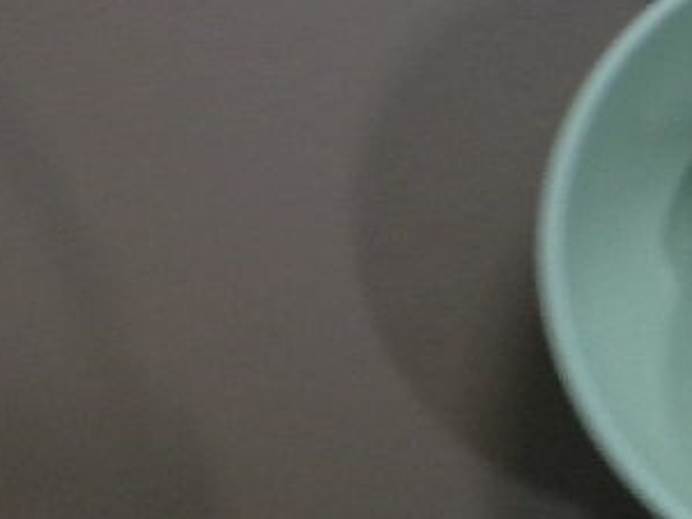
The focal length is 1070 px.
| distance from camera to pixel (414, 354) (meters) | 0.267 |
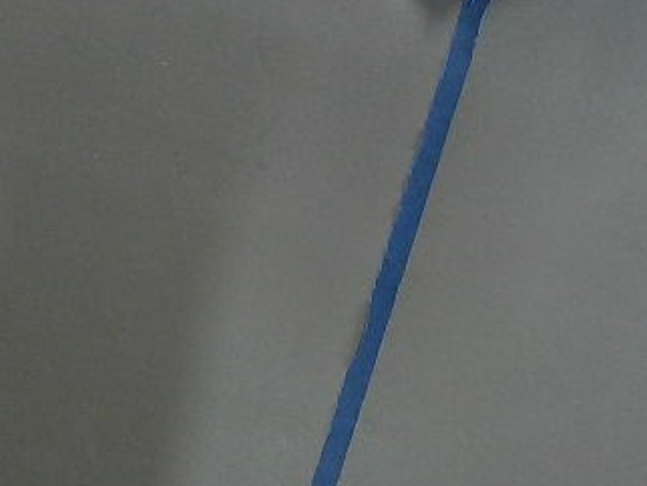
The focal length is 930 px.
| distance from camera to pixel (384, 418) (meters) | 0.388 |
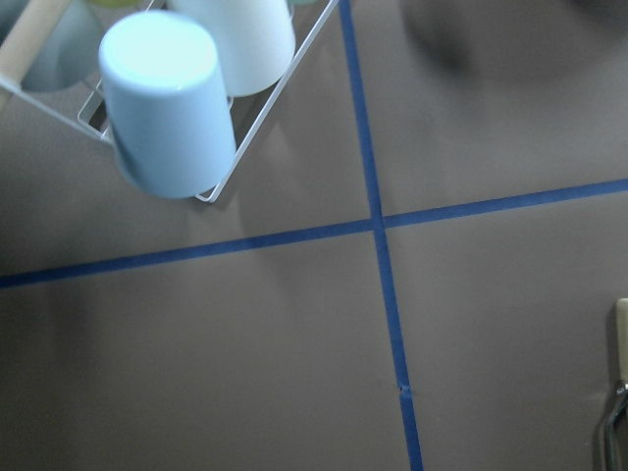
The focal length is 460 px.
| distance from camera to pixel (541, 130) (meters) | 0.370 |
